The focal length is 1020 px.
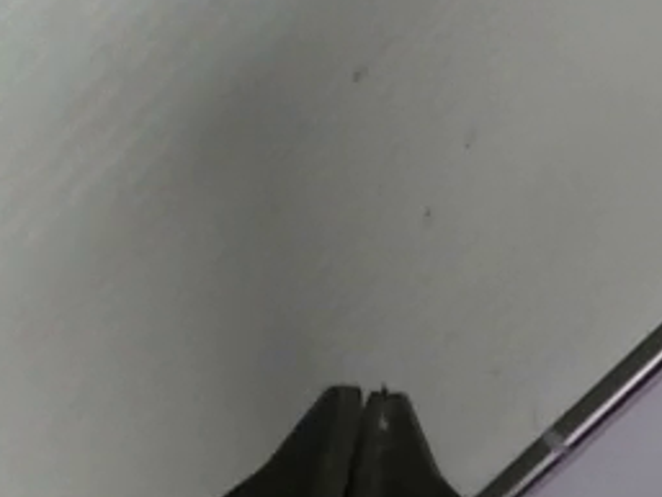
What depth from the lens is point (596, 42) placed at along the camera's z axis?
212mm

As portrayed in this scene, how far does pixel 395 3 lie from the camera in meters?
0.199

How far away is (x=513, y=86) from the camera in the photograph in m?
0.211

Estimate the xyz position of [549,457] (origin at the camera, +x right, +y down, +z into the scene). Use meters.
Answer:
(0.056, 0.053, 0.252)

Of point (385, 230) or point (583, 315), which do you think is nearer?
point (385, 230)

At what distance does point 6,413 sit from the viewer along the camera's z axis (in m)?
0.212

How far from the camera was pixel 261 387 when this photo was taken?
0.224 meters

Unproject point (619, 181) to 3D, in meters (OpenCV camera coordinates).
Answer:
(0.065, -0.015, 0.226)

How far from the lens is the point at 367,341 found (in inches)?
8.91

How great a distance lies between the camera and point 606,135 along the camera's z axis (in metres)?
0.221

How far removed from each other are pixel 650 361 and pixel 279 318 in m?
0.096

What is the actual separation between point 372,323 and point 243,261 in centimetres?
3.3

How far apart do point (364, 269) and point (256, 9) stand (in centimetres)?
6.0

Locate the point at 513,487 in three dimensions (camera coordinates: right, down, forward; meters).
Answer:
(0.047, 0.061, 0.252)

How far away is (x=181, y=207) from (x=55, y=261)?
0.027m

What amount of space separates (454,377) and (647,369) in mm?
52

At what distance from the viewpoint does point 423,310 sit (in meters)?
0.226

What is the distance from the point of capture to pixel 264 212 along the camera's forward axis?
20.8cm

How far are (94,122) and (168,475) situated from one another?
82 mm
